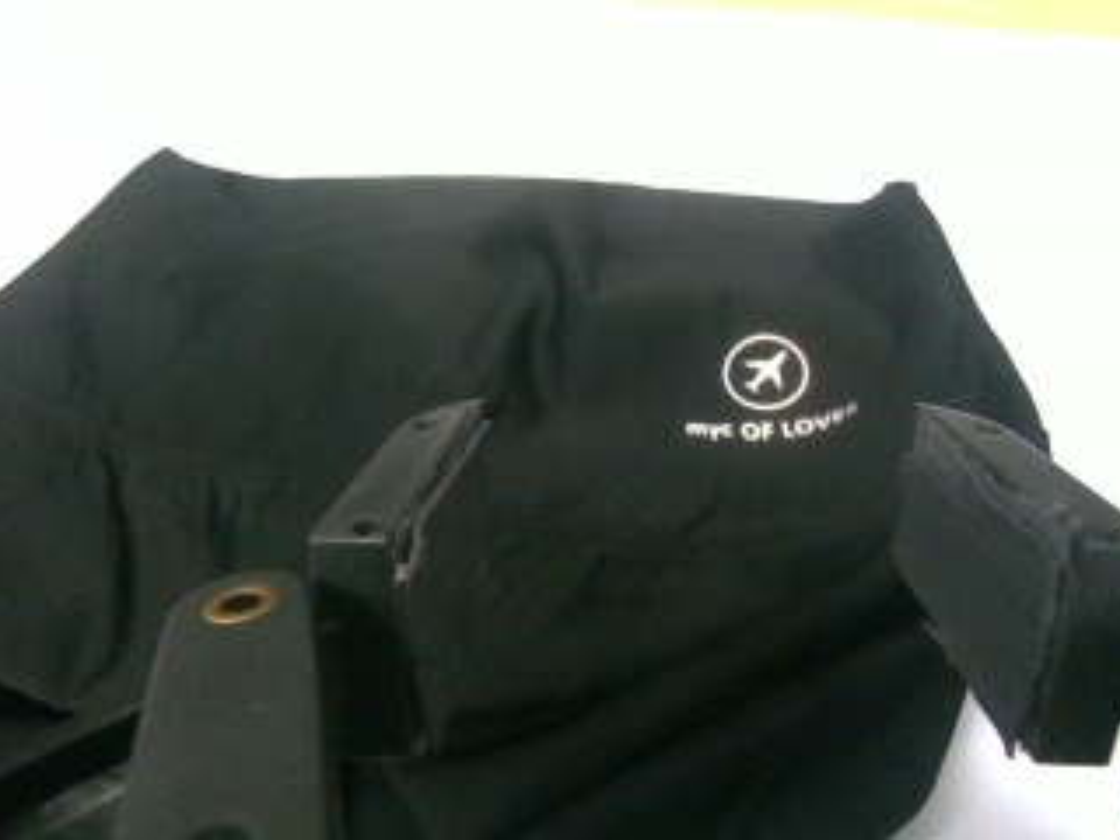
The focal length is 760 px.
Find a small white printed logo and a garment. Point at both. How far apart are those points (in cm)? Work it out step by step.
Small white printed logo: pixel (764, 365), depth ≈ 21.4 cm
Garment: pixel (698, 341), depth ≈ 22.1 cm
Gap in the image plane ≈ 1.9 cm
Depth gap = 22.1 − 21.4 = 0.7 cm
Total distance = √(gap in the image plane² + depth gap²) = √(1.9² + 0.7²) = 2.0 cm
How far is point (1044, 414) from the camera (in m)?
0.20
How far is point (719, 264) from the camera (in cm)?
24.1
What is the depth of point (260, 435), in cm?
22.4
